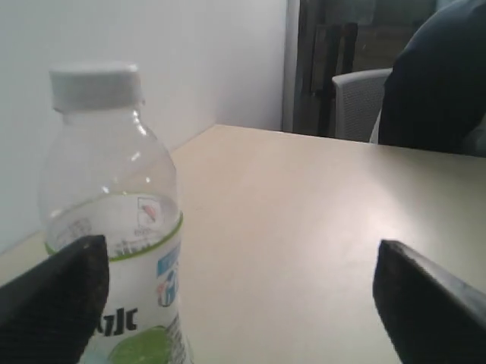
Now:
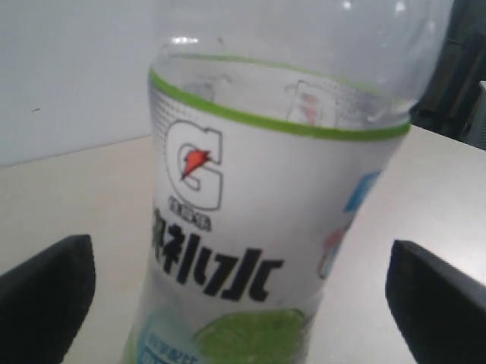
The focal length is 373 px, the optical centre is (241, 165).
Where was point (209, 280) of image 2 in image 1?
[104, 329]
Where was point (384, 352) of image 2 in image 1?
[254, 323]
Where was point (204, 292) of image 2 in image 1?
[105, 335]
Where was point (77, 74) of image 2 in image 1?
out of view
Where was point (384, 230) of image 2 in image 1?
[258, 233]
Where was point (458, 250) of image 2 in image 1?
[310, 231]
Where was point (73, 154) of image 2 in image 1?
[0, 253]
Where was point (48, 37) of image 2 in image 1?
out of view
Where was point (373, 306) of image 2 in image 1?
[248, 294]
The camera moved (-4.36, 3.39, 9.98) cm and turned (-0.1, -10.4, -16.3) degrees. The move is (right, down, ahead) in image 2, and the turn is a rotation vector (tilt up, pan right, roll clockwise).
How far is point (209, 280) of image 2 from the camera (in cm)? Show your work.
Same point in image 1: (104, 329)
Lens distortion: small
With the camera's turn undone = (104, 329) rotated by (0.1, 10.4, 16.3) degrees = (139, 286)
Parallax in x = 139 − 209 = -70 px
Pixels from centre = 139 − 241 = -102 px
Depth = (focal length × move right − pixels from centre × move ahead) ÷ parallax = (373 × (-4.36) − (-102) × 9.98) ÷ (-70) = (-1626.28 − (-1017.96)) ÷ (-70) = -608.32 ÷ (-70) = 8.7 cm
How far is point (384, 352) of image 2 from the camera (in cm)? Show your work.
Same point in image 1: (254, 323)
Lens distortion: small
With the camera's turn undone = (254, 323) rotated by (0.1, 10.4, 16.3) degrees = (276, 331)
Parallax in x = 276 − 384 = -108 px
Pixels from centre = 276 − 241 = 35 px
Depth = (focal length × move right − pixels from centre × move ahead) ÷ parallax = (373 × (-4.36) − 35 × 9.98) ÷ (-108) = (-1626.28 − 349.3) ÷ (-108) = -1975.58 ÷ (-108) = 18.3 cm
